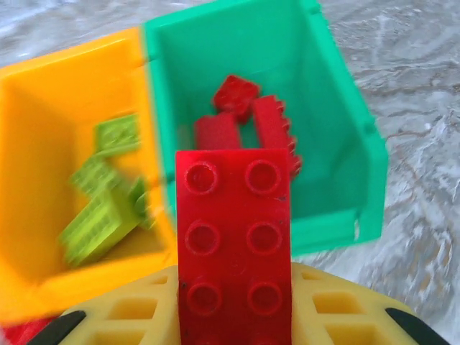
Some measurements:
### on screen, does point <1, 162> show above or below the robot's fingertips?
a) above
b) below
a) above

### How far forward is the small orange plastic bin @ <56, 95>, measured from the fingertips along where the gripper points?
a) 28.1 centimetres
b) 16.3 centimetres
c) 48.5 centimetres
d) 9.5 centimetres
b) 16.3 centimetres

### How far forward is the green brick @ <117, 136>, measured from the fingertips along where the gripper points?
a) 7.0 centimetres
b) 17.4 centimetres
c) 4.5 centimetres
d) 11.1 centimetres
b) 17.4 centimetres

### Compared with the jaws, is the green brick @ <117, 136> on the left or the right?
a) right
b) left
b) left

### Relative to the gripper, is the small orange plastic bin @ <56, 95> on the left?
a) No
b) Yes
b) Yes

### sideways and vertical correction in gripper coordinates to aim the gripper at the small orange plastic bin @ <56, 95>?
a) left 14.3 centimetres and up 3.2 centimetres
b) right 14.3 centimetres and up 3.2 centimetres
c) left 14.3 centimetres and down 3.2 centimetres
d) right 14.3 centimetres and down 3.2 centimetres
a) left 14.3 centimetres and up 3.2 centimetres

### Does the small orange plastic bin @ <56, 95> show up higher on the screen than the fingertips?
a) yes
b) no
a) yes

